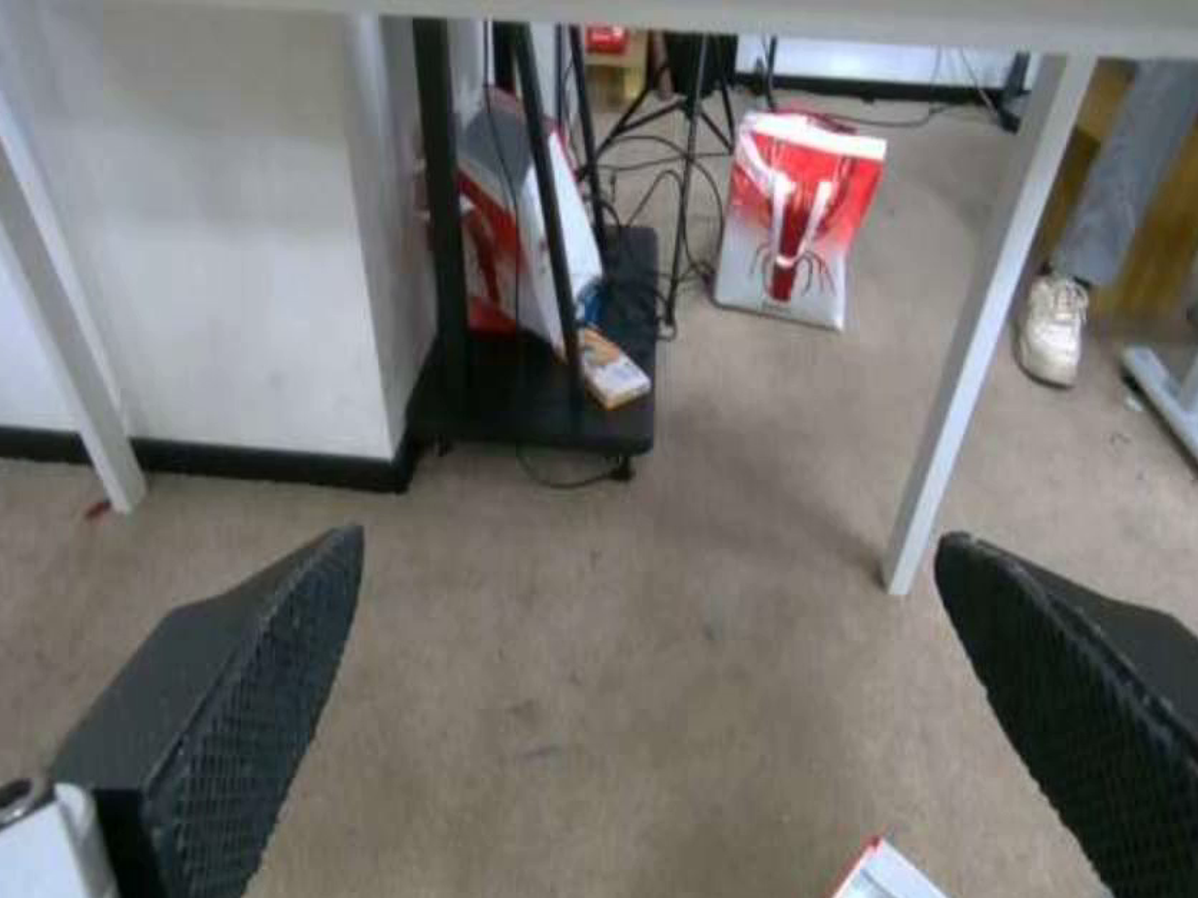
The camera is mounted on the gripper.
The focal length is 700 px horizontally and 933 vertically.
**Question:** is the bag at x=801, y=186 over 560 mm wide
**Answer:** nope

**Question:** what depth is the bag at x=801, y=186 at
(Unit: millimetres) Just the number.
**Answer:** 1370

